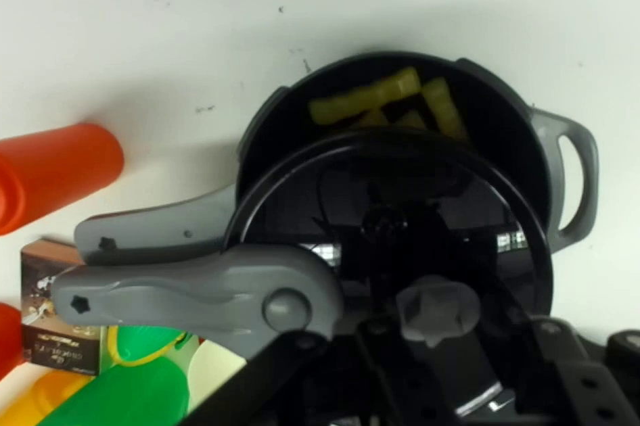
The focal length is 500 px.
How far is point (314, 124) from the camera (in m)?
0.18
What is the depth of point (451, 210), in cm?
18.0
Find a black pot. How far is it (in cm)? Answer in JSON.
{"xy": [513, 132], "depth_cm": 17.9}
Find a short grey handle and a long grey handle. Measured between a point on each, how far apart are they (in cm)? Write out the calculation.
Short grey handle: at (552, 126), depth ≈ 17.2 cm
Long grey handle: at (173, 232), depth ≈ 20.0 cm
Difference in the image plane ≈ 14.5 cm
Depth difference = 20.0 - 17.2 = 2.8 cm
Straight-line distance = √(difference in the image plane² + depth difference²) = √(14.5² + 2.8²) = 14.8 cm
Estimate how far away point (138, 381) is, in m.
0.28
